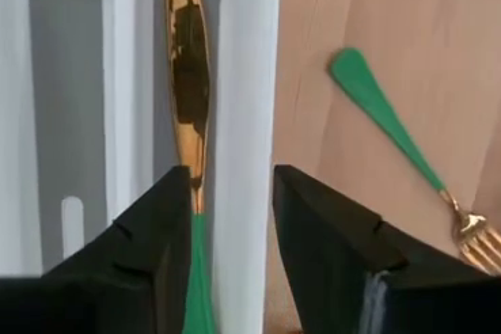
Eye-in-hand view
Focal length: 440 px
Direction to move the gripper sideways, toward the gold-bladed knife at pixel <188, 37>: left.
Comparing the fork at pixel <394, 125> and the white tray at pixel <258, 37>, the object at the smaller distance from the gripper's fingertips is the white tray.
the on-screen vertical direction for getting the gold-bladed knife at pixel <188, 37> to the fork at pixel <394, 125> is down
